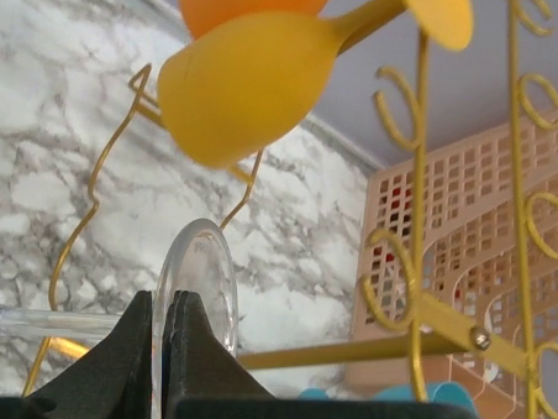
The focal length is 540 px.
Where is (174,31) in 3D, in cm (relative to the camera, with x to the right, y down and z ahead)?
(-12.3, -20.7, 61.9)

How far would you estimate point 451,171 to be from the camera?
2.383 feet

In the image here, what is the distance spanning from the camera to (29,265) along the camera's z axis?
41.9 cm

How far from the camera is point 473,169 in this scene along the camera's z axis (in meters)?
0.703

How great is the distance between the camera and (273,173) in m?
0.675

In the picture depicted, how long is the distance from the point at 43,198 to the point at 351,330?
0.423 m

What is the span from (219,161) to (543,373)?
841 millimetres

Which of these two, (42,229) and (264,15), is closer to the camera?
(264,15)

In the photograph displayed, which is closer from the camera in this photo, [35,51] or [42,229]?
[42,229]

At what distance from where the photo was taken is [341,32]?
0.983 feet

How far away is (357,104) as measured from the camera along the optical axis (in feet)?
2.450

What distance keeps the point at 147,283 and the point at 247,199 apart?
0.176m

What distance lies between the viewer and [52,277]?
0.425 meters

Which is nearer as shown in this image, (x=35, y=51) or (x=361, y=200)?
(x=35, y=51)

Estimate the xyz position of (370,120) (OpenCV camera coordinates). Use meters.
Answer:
(0.122, -0.121, 0.772)

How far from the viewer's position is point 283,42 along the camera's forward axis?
301mm

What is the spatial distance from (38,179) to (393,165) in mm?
553
